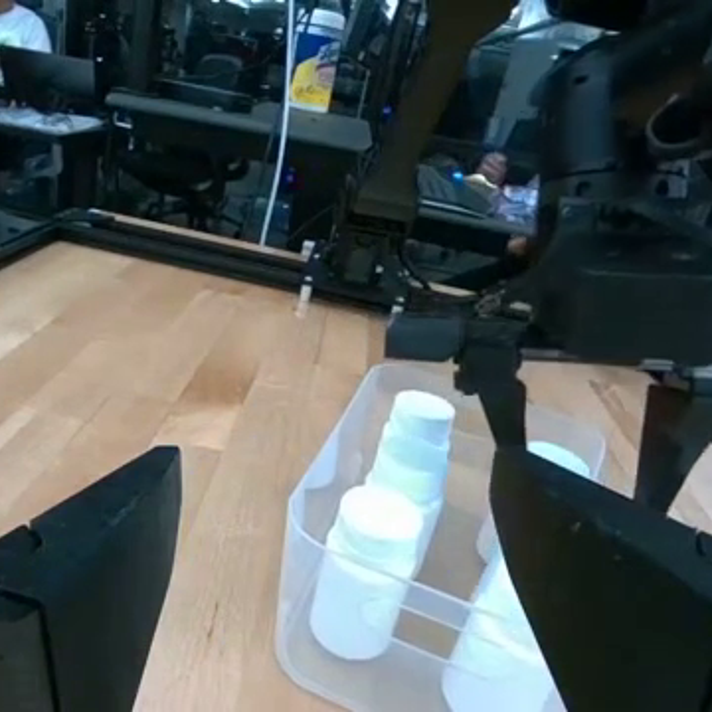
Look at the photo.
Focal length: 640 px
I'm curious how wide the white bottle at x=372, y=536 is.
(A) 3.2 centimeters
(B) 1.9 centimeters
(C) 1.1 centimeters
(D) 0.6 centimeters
A

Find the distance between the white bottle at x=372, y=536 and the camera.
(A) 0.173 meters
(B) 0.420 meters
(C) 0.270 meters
C

